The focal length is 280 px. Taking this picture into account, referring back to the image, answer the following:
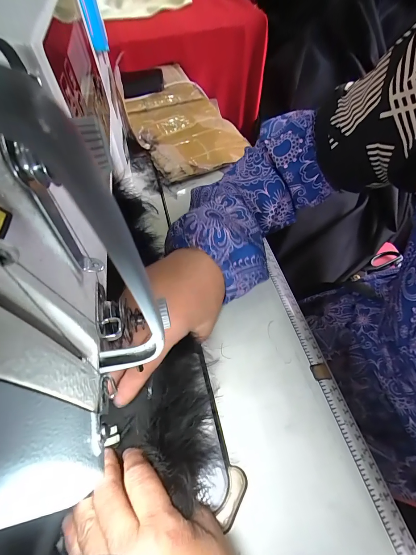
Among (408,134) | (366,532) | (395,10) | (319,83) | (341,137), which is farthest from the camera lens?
(395,10)

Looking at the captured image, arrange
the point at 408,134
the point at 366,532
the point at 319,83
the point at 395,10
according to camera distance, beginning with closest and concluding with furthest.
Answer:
the point at 366,532 → the point at 408,134 → the point at 319,83 → the point at 395,10

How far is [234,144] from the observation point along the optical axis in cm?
43.8

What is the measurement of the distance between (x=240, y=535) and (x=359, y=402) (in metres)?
0.263

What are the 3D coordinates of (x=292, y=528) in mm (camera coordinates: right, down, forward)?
(58, 172, 193)

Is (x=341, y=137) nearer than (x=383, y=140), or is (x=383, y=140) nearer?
(x=383, y=140)

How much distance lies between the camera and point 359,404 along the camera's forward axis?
1.252 feet

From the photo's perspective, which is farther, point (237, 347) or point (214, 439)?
point (237, 347)

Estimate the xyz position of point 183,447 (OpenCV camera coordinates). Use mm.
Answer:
(-17, 117, 194)

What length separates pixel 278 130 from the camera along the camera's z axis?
12.70 inches

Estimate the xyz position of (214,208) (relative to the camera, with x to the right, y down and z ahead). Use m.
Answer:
(0.005, -0.062, 0.252)

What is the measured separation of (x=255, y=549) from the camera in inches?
7.39

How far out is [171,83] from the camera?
0.517 meters

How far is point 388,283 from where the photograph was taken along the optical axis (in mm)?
428

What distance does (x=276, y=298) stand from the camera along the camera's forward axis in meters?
0.297

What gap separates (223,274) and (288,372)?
0.105 meters

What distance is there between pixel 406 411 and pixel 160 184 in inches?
16.57

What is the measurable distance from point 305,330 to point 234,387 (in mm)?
97

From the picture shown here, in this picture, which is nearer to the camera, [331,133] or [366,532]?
[366,532]

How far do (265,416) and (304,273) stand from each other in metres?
0.453

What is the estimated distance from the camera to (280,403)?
23.8 centimetres

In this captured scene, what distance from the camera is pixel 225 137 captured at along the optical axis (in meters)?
0.447

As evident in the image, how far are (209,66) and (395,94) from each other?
20.24 inches
